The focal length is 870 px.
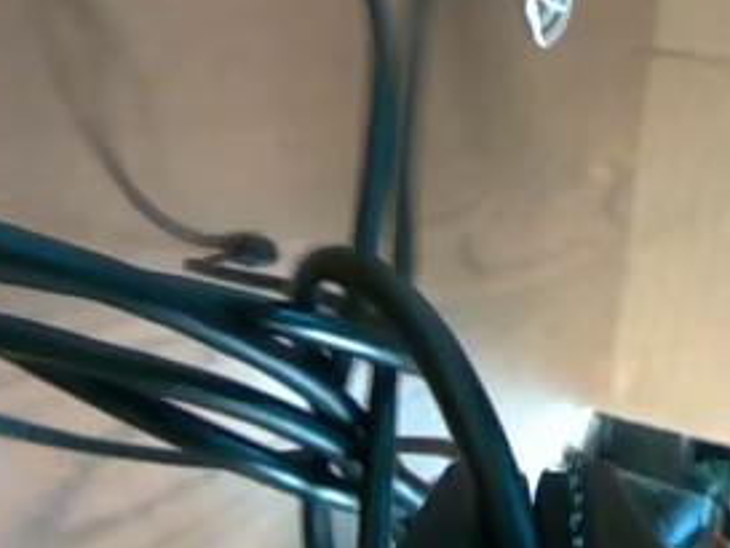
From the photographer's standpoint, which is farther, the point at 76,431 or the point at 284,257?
the point at 284,257

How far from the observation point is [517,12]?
56.0 cm

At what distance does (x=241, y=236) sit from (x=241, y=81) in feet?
0.213

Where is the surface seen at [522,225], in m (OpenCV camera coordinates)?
(0.120, -0.036, 0.647)

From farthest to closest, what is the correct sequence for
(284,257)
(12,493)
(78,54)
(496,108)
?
(496,108)
(284,257)
(12,493)
(78,54)

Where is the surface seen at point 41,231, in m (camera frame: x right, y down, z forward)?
(-0.099, -0.014, 0.296)

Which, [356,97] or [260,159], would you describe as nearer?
[260,159]

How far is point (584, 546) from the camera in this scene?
0.246 feet

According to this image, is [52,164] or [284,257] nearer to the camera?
[52,164]

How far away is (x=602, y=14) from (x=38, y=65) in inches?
21.43

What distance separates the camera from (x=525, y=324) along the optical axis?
0.696 m

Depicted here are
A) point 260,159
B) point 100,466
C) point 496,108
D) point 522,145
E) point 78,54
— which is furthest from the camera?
point 522,145

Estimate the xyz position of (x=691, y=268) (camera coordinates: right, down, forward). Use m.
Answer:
(0.348, -0.004, 0.889)

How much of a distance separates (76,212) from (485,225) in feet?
1.093

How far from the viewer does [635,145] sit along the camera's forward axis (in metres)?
0.873

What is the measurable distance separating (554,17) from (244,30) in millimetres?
340

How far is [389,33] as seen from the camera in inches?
17.15

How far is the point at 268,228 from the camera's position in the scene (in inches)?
15.41

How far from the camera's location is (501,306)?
642mm

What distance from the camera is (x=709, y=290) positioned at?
88.3cm

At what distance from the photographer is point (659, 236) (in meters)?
0.900

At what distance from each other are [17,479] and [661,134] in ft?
2.399

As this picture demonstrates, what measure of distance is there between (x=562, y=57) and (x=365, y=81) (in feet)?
0.910
